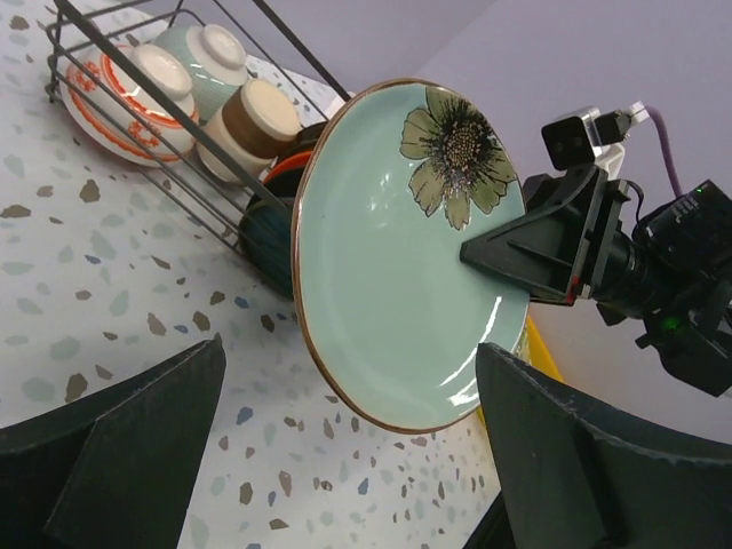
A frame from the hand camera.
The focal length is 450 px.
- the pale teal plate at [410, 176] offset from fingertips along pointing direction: 13 cm
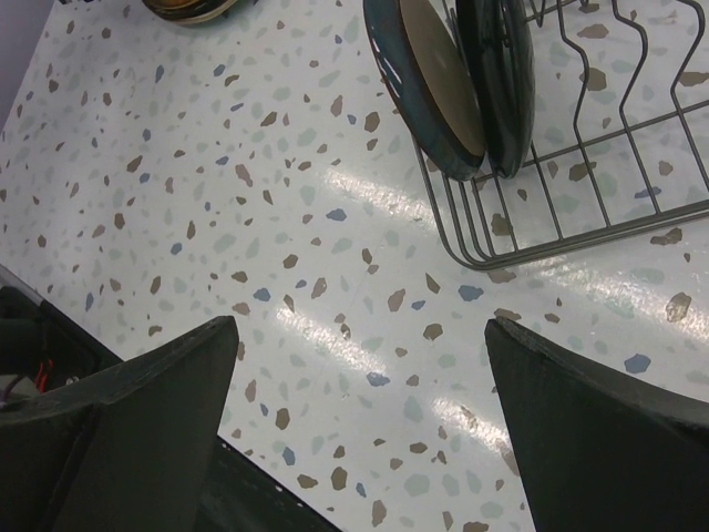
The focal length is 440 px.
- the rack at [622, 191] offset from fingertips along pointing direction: 16 cm
